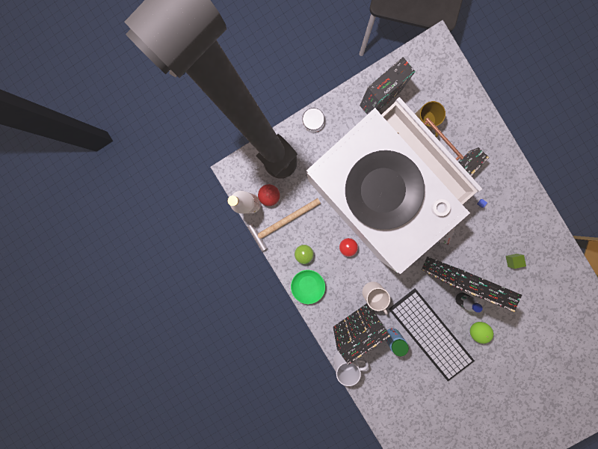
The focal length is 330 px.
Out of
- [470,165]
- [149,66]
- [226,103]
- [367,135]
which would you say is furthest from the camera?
[149,66]

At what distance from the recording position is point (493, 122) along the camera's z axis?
122.9 cm

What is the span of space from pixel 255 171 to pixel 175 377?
171.1cm

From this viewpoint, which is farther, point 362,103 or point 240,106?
point 362,103

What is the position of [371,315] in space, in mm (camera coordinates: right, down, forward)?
(252, 314, 1132)

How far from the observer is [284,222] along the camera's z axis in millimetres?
1249

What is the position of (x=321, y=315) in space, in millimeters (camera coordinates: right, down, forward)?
(89, 356, 1281)

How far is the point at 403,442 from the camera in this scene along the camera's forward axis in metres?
1.286

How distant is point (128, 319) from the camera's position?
2.228m

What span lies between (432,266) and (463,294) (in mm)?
177

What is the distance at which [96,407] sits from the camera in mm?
2259

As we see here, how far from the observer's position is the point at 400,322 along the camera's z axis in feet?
4.119

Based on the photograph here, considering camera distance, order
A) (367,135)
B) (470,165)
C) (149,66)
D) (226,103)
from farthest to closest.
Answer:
(149,66) → (470,165) → (367,135) → (226,103)

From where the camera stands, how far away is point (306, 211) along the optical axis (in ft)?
4.099

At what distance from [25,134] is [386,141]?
8.109 ft

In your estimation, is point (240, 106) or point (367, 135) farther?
point (367, 135)

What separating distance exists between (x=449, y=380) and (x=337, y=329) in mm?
493

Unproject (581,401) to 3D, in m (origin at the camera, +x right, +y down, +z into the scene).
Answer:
(1.081, 0.677, 1.252)

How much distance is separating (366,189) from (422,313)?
580mm

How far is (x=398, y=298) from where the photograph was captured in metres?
1.266

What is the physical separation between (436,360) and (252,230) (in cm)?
86.3

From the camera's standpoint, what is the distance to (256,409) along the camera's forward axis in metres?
2.214
